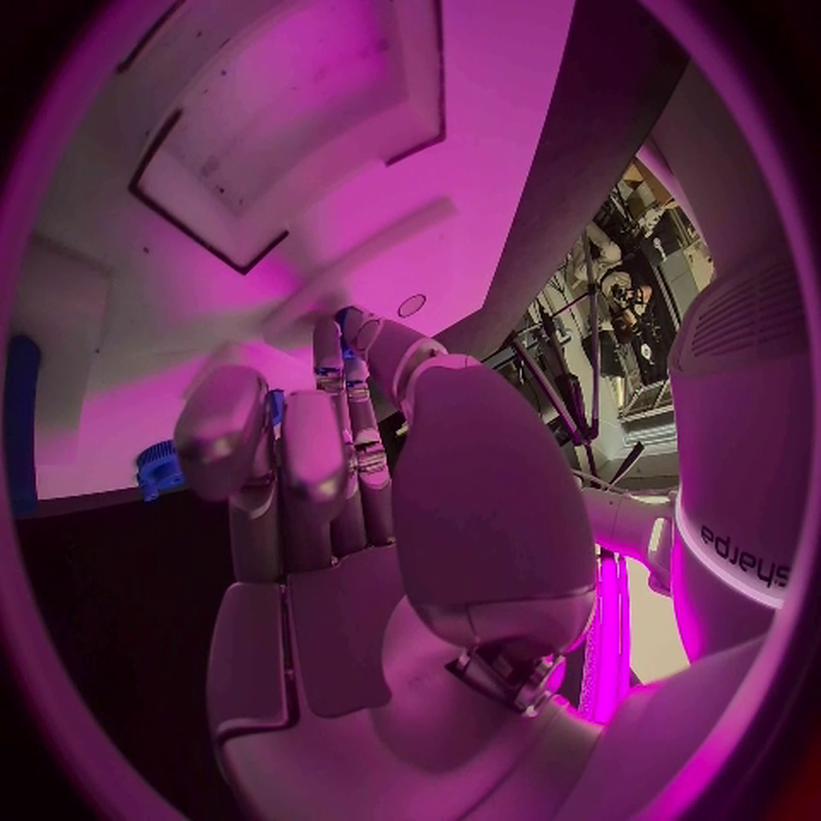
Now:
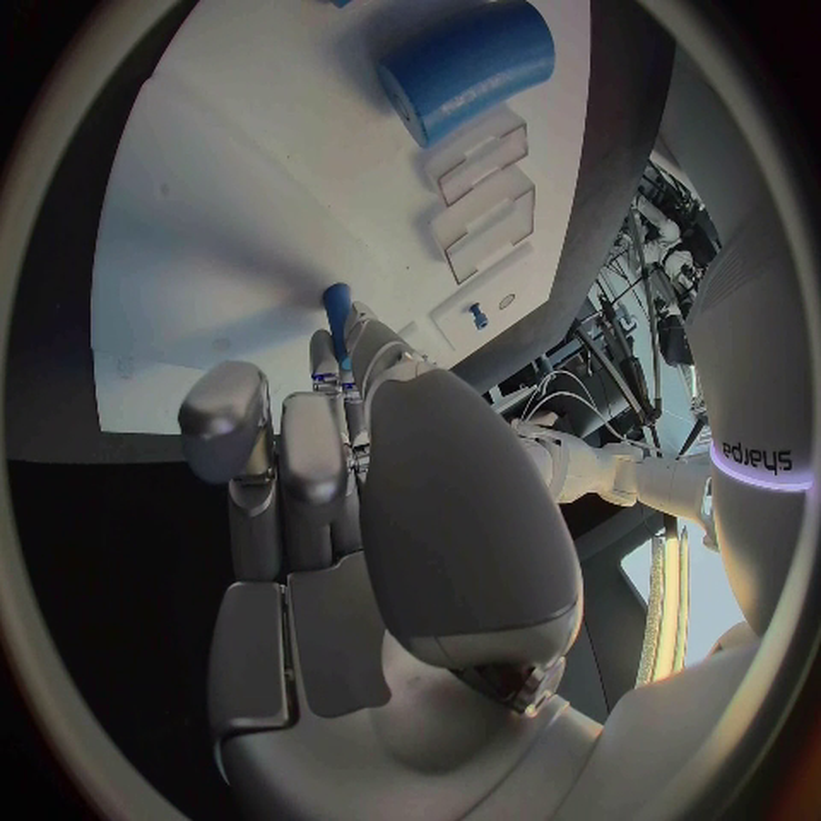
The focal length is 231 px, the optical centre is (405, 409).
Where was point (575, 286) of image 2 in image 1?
[517, 296]
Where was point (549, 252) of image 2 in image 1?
[490, 234]
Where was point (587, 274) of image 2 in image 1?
[536, 281]
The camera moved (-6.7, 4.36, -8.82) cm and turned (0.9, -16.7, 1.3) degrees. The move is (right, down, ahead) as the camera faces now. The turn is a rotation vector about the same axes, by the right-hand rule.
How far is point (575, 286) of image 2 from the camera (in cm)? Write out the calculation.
Same point in image 1: (517, 296)
Lens distortion: too large to triangulate
Depth by eye ~ 31.3 cm
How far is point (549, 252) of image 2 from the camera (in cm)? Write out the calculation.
Same point in image 1: (490, 234)
Lens distortion: too large to triangulate
Depth by eye ~ 19.7 cm
